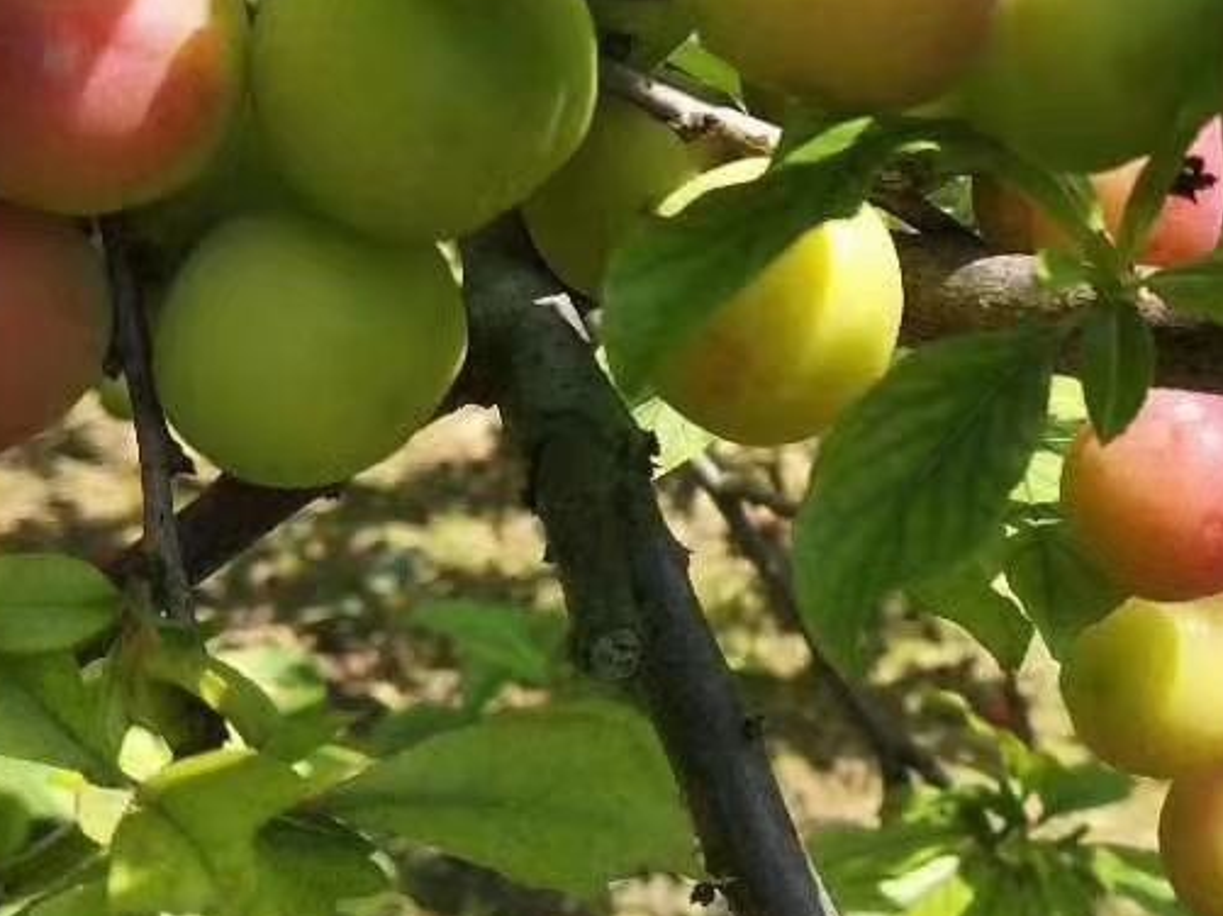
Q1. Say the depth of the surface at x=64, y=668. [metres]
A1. 0.437 m.

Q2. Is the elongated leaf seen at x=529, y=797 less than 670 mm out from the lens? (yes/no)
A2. Yes.

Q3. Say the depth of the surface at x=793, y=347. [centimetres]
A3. 43.3 cm.

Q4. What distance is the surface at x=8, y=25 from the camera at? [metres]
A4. 0.408 m.

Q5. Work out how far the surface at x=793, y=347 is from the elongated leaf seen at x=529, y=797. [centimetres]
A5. 7.4 cm.

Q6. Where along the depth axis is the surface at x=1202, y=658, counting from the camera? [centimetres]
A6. 59.0 cm.

